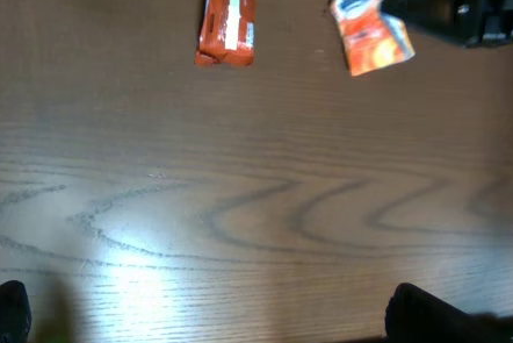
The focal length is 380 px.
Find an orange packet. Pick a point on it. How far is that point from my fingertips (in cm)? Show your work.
Where the fingertips would meet: at (202, 304), depth ≈ 9.5 cm
Orange packet: at (228, 31), depth ≈ 30.7 cm
Forward = object depth - fingertip depth = 30.7 - 9.5 = 21.2 cm
Right of the fingertips ≈ 1.9 cm
Down from the fingertips ≈ -14.7 cm
Straight-line distance = √(forward² + right² + down²) = √(21.2² + 1.9² + (-14.7)²) = 25.9 cm
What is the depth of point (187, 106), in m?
0.340
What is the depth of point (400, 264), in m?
0.444
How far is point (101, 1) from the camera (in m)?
0.303
